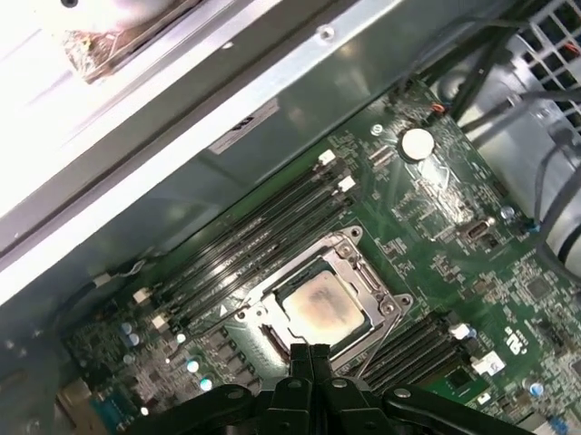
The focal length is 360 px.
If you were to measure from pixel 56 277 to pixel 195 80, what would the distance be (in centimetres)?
11.4

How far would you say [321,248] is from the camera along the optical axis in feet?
0.77

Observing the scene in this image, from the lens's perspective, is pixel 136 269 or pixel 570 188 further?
pixel 136 269

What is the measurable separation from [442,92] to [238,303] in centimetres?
20.3

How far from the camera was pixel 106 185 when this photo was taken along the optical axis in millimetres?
94

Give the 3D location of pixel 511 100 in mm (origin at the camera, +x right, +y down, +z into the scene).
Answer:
(152, -83, 242)

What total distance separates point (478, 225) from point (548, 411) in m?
0.13

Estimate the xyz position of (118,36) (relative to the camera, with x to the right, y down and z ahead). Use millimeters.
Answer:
(-126, -137, 264)

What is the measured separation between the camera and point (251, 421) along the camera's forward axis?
0.10m

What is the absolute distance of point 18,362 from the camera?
0.18 metres

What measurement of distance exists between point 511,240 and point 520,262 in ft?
0.05

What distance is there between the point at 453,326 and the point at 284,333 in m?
0.10

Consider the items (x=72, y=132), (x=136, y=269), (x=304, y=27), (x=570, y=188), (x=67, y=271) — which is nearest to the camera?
(x=304, y=27)

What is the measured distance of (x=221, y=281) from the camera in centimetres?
24.2

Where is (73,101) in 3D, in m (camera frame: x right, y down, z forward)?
(-0.165, -0.092, 0.274)

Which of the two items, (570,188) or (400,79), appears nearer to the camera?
(570,188)

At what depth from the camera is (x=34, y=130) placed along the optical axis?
10.83 inches

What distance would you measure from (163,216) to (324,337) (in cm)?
12.8

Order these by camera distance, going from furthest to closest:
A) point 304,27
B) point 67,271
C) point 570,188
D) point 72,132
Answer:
point 72,132
point 570,188
point 67,271
point 304,27

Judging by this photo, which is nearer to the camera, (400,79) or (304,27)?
(304,27)

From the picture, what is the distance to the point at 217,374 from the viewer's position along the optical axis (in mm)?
242

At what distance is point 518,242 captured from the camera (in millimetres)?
233

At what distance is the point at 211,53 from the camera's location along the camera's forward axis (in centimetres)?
9.2
